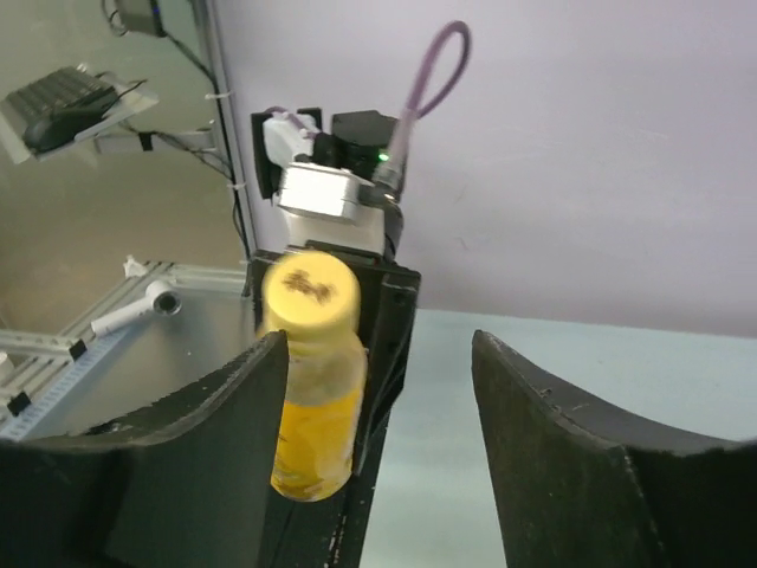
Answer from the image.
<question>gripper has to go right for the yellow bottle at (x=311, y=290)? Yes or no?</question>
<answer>no</answer>
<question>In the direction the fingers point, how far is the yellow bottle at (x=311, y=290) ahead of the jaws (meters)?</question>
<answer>0.025</answer>
